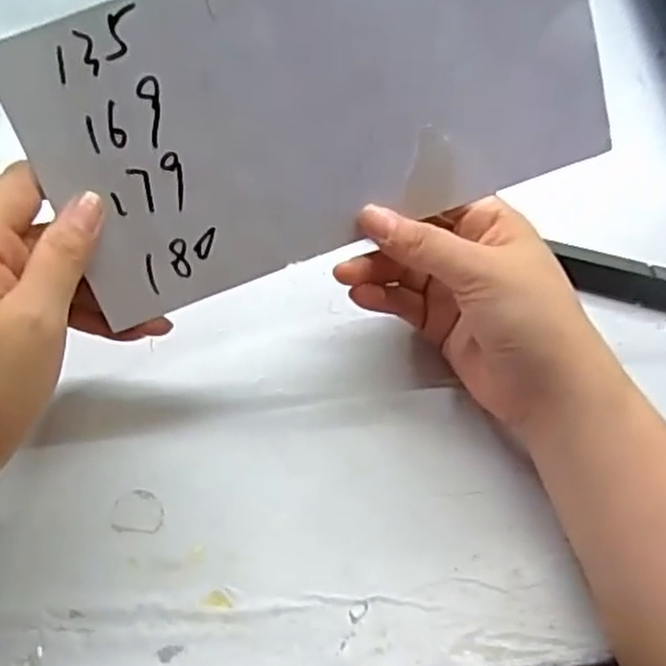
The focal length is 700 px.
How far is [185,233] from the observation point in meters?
0.318

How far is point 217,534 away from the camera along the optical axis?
315 millimetres

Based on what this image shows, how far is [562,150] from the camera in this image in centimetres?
33.3

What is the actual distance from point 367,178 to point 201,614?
0.684 ft

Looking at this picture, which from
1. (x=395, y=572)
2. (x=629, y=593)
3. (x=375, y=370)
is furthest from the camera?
(x=375, y=370)

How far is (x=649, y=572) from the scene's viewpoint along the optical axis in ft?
0.896

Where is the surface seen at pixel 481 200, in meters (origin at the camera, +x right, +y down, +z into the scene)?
(0.065, -0.054, 0.333)

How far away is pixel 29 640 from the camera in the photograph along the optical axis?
0.285m

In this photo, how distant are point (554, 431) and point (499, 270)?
71 millimetres

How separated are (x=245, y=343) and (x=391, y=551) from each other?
0.131 m

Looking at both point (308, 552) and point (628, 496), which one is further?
point (308, 552)

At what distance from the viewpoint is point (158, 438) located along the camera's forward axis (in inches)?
13.34

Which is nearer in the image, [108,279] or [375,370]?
[108,279]

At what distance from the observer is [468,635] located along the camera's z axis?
0.298 m

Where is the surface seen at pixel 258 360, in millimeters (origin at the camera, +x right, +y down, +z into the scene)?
(-40, 19, 363)

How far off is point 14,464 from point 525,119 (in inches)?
11.06

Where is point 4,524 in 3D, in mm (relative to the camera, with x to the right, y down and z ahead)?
(-155, 92, 311)

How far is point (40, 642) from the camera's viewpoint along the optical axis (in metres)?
0.285

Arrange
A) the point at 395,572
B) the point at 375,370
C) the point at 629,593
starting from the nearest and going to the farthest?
the point at 629,593 < the point at 395,572 < the point at 375,370

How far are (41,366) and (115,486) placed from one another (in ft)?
0.263

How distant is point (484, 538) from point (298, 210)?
0.567 feet

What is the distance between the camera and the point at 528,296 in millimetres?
296

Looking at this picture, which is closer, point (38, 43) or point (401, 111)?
point (38, 43)
